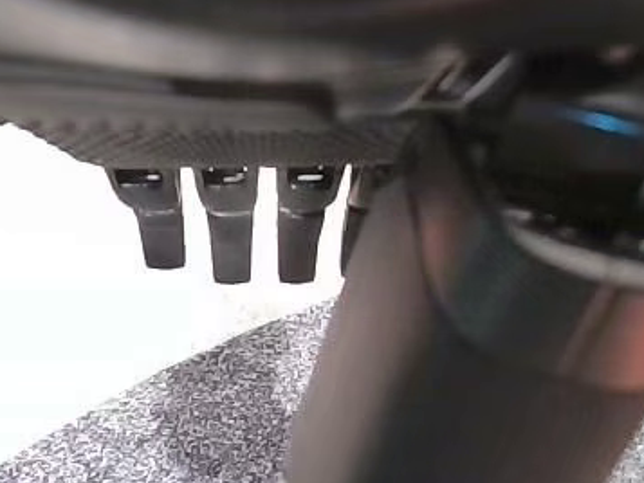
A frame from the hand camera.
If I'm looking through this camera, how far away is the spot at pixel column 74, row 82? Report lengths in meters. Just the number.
0.064
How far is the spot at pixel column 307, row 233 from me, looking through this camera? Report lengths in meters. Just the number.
0.162
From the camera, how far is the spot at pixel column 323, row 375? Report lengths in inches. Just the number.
3.5
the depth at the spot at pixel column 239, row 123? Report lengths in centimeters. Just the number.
7.4
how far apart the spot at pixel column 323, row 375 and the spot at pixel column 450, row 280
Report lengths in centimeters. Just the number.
3.4
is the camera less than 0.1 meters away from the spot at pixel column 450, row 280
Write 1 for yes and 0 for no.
1
